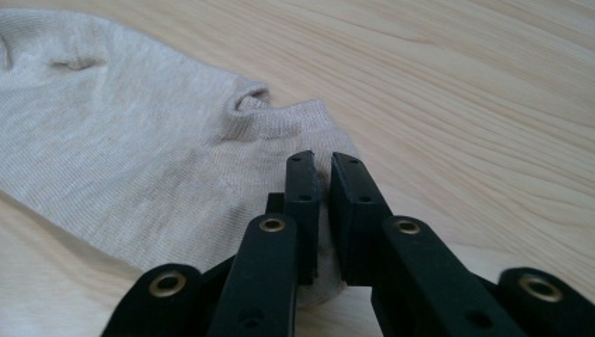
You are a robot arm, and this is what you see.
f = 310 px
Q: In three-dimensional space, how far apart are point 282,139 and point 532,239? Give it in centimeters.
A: around 10.1 centimeters
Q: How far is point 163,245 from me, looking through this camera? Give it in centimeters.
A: around 8.6 centimeters
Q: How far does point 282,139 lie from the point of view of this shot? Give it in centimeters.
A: around 10.9 centimeters
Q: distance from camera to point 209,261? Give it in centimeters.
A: around 8.4 centimeters
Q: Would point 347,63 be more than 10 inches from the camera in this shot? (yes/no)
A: no
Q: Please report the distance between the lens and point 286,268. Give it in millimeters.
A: around 57 millimeters
